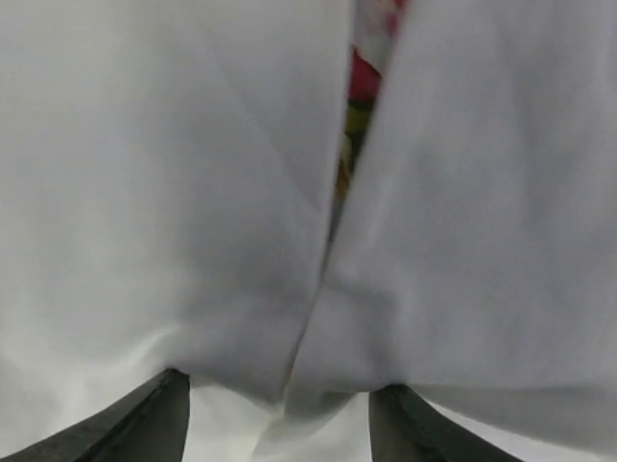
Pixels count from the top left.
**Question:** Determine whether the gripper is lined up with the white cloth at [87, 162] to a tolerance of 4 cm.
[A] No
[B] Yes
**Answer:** A

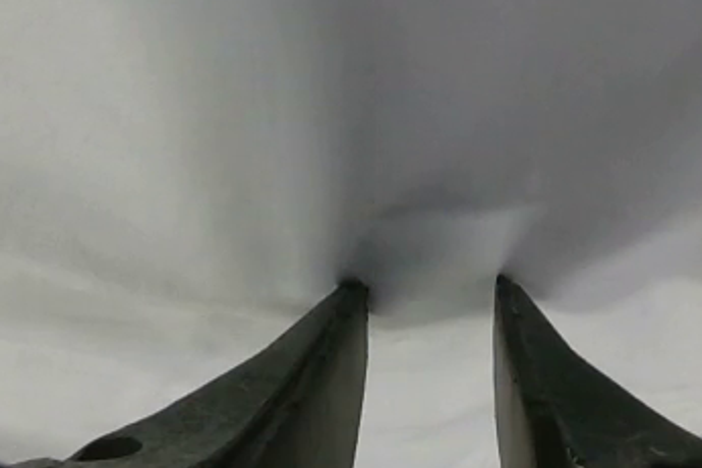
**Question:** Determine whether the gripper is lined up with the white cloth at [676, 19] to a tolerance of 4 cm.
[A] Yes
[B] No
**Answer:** B

